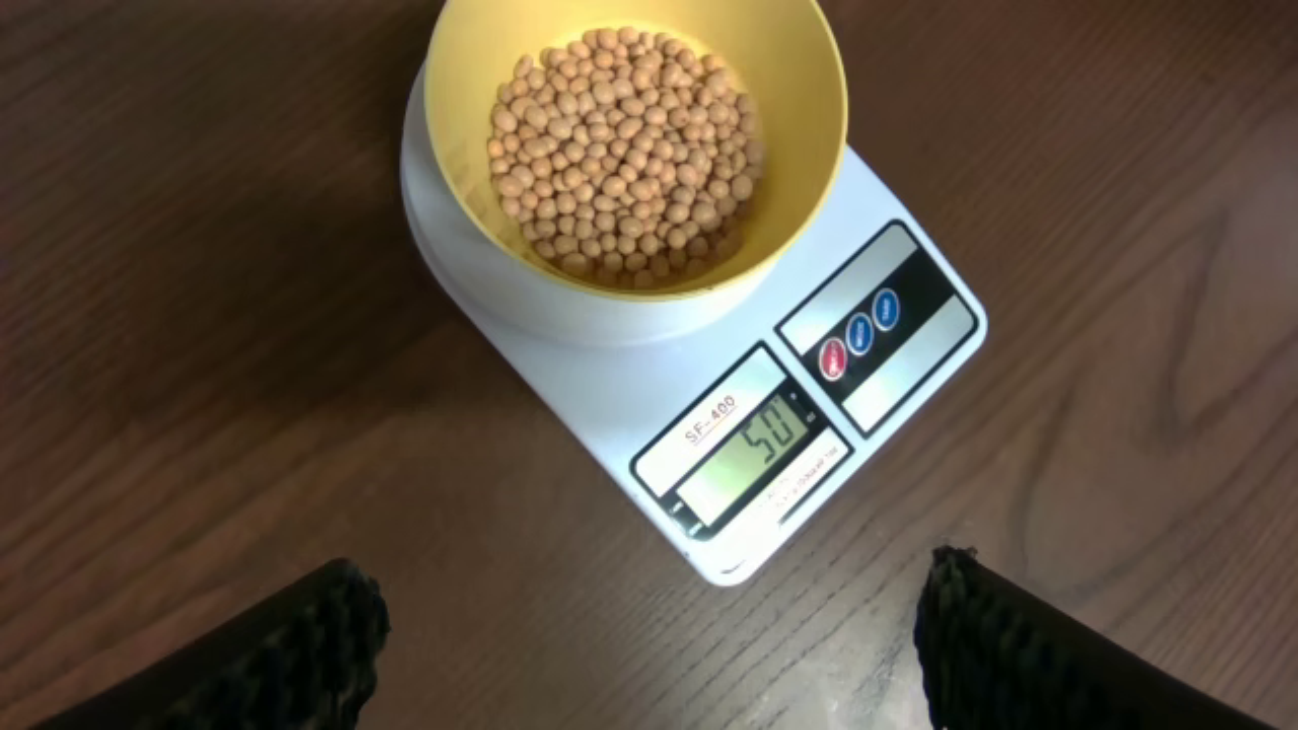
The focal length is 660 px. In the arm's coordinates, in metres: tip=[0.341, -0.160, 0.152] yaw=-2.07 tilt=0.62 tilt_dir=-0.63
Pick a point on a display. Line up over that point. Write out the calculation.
Display: pixel (773, 432)
Spot straight below the gripper: (612, 521)
Error right in the image ~ 0.058 m
Error up in the image ~ 0.034 m
Image right, in the arm's axes = (cos(yaw), sin(yaw)) = (cos(-2.07), sin(-2.07)) = (-0.479, -0.878)
Image up, in the arm's axes = (-sin(yaw), cos(yaw)) = (0.878, -0.479)
Move = error right * image right + error up * image up = 0.058 * (-0.479, -0.878) + 0.034 * (0.878, -0.479) = (0.002, -0.067) m
New position = tip + move = (0.341, -0.160) + (0.002, -0.067) = (0.343, -0.227) m
Distance to move = sqrt(0.002**2 + (-0.067)**2) = 0.067 m
Lined up to begin with (within 0.02 m)? 0.067 >= 0.02, so no
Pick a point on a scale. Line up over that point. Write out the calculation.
Scale: pixel (733, 408)
Spot straight below the gripper: (612, 521)
Error right in the image ~ 0.043 m
Error up in the image ~ 0.043 m
Image right, in the arm's axes = (cos(yaw), sin(yaw)) = (cos(-2.07), sin(-2.07)) = (-0.479, -0.878)
Image up, in the arm's axes = (-sin(yaw), cos(yaw)) = (0.878, -0.479)
Move = error right * image right + error up * image up = 0.043 * (-0.479, -0.878) + 0.043 * (0.878, -0.479) = (0.017, -0.058) m
New position = tip + move = (0.341, -0.160) + (0.017, -0.058) = (0.358, -0.218) m
Distance to move = sqrt(0.017**2 + (-0.058)**2) = 0.060 m
Lined up to begin with (within 0.02 m)? 0.060 >= 0.02, so no
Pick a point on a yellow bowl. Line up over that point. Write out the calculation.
Yellow bowl: pixel (767, 33)
Spot straight below the gripper: (612, 521)
Error right in the image ~ 0.044 m
Error up in the image ~ 0.157 m
Image right, in the arm's axes = (cos(yaw), sin(yaw)) = (cos(-2.07), sin(-2.07)) = (-0.479, -0.878)
Image up, in the arm's axes = (-sin(yaw), cos(yaw)) = (0.878, -0.479)
Move = error right * image right + error up * image up = 0.044 * (-0.479, -0.878) + 0.157 * (0.878, -0.479) = (0.117, -0.114) m
New position = tip + move = (0.341, -0.160) + (0.117, -0.114) = (0.458, -0.274) m
Distance to move = sqrt(0.117**2 + (-0.114)**2) = 0.163 m
Lined up to begin with (within 0.02 m)? 0.163 >= 0.02, so no
